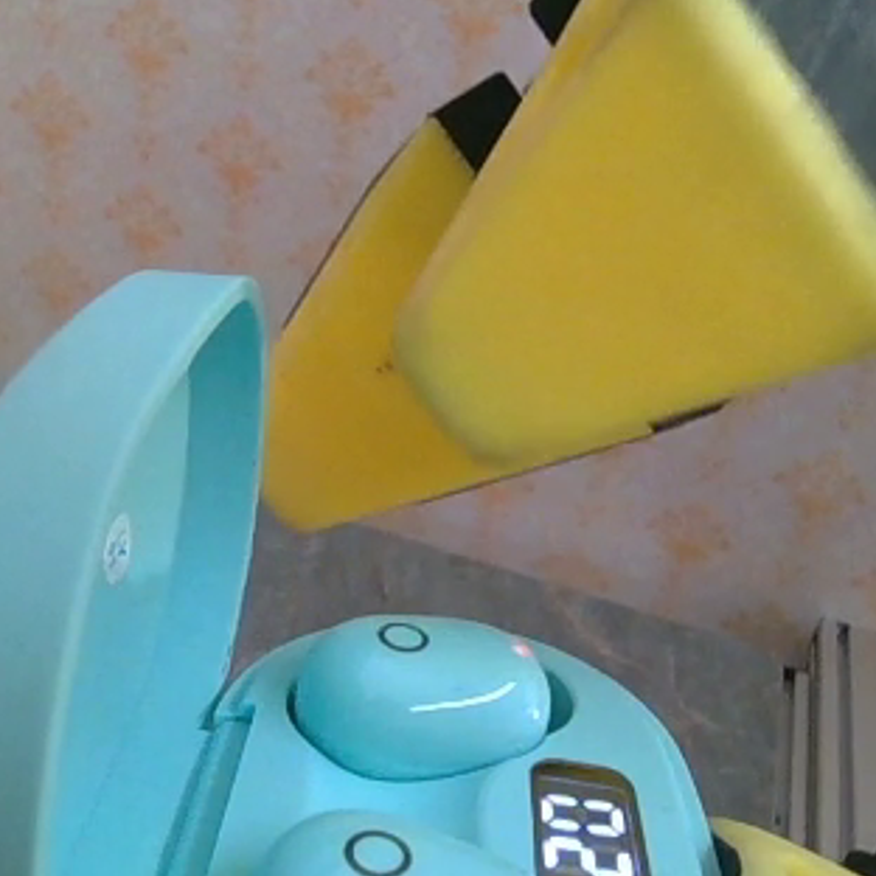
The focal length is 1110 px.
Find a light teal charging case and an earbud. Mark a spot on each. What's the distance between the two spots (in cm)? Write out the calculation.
Light teal charging case: pixel (136, 824), depth ≈ 7.7 cm
Earbud: pixel (405, 697), depth ≈ 8.7 cm
Gap in the image plane ≈ 2.0 cm
Depth gap = 8.7 − 7.7 = 1.0 cm
Straight-line distance = √(gap in the image plane² + depth gap²) = √(2.0² + 1.0²) = 2.2 cm
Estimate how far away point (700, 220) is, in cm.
8.2
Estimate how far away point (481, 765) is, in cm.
8.6
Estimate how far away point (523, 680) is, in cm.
9.0
